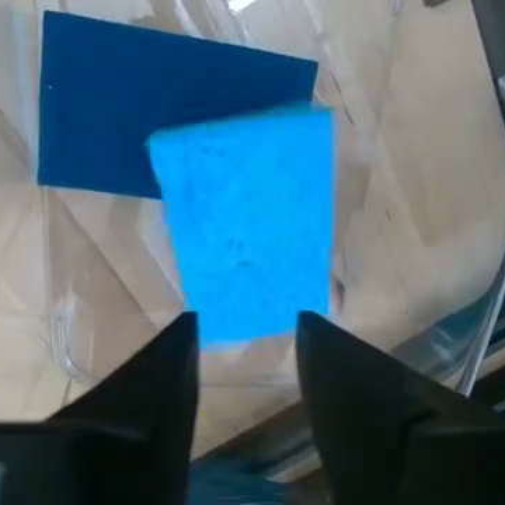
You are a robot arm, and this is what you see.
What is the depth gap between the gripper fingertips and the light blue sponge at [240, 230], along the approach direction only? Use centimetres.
7.4

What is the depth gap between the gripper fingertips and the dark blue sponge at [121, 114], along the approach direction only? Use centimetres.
8.8

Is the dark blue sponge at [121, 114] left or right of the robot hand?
left

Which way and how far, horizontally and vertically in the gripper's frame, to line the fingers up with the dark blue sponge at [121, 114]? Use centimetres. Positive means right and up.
-4.5, 4.7

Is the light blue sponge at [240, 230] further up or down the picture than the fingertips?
up

